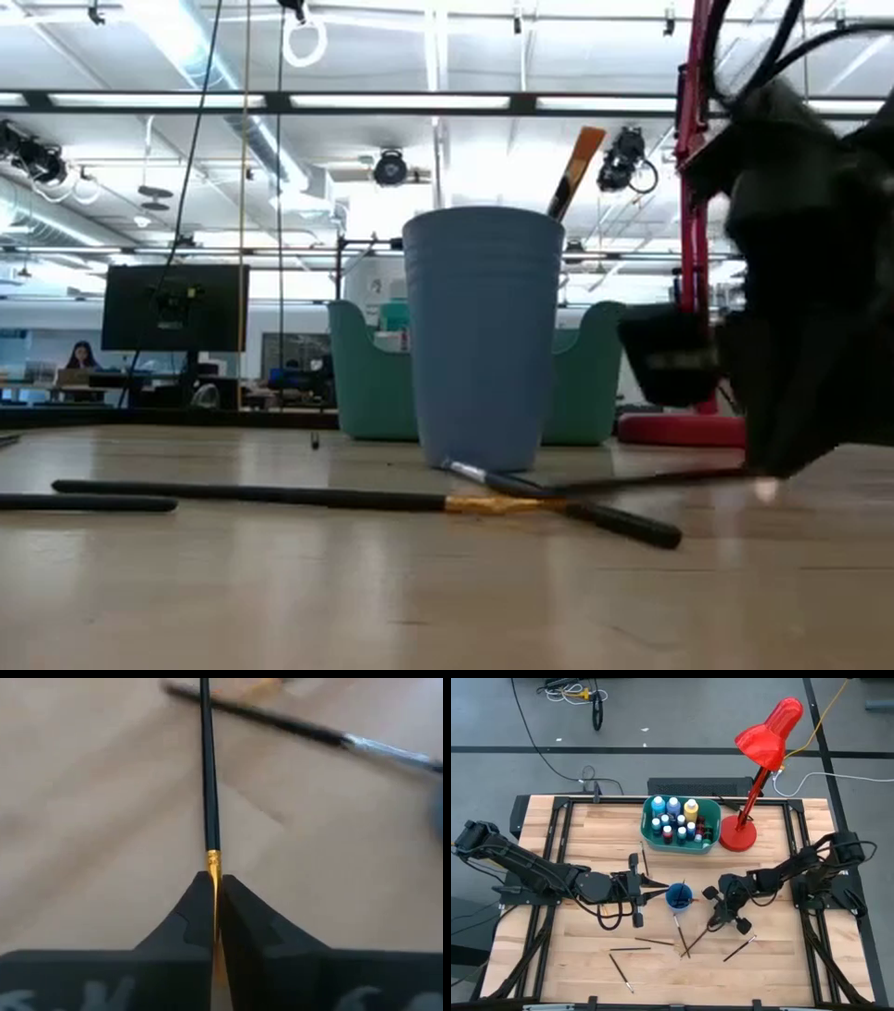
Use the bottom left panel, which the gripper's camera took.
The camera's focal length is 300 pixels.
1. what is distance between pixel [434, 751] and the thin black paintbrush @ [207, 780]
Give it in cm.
About 12.9 cm.
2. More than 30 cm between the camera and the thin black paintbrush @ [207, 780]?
nope
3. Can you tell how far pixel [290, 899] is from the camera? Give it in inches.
Roughly 4.7 in from the viewpoint.
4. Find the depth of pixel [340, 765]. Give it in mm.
Looks like 161 mm.
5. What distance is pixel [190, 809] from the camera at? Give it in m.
Roughly 0.136 m from the viewpoint.
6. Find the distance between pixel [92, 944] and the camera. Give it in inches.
Its depth is about 4.0 in.
